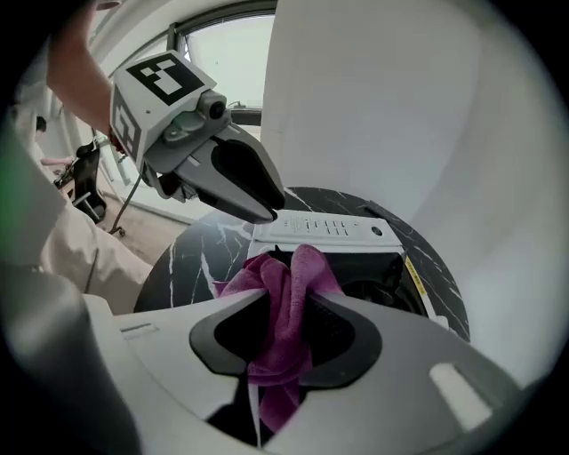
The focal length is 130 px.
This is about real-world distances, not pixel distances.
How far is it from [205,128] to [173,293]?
247mm

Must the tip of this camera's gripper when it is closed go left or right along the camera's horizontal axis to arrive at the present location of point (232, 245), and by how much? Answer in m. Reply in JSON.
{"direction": "left", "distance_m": 0.101}

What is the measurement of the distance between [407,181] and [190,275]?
3.347 feet

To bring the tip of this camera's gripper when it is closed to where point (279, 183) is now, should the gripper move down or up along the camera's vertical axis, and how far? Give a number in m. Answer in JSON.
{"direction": "up", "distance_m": 0.102}

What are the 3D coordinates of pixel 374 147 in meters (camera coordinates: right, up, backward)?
(0.439, 0.383, -0.533)

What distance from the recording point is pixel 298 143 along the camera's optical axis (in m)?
0.597

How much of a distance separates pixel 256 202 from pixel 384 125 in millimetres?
736

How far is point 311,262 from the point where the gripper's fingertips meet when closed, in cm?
3.7

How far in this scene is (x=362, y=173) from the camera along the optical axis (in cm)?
63.9

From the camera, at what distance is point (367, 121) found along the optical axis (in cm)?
46.4

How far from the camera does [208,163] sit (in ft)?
0.343

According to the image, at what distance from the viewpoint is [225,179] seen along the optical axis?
11.2 cm

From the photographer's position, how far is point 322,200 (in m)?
0.423

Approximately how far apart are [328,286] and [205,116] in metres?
0.189

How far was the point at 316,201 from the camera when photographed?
1.357ft

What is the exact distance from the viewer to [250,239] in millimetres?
280

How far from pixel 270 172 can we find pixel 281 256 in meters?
0.099

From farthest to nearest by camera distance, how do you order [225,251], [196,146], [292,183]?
1. [292,183]
2. [225,251]
3. [196,146]

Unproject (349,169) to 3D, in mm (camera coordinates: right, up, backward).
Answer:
(340, 294, -637)

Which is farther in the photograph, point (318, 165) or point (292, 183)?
point (292, 183)

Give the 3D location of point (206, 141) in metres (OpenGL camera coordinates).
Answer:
(-0.075, 0.080, -0.106)

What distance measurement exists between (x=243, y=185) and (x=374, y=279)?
0.186m

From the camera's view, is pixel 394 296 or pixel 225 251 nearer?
pixel 394 296

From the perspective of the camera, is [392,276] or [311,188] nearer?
[392,276]

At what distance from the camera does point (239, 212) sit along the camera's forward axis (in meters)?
0.124

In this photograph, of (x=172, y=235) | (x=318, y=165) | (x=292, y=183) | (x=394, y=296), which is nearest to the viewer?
(x=394, y=296)

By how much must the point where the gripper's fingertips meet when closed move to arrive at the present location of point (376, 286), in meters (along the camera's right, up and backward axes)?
(0.117, -0.021, -0.028)
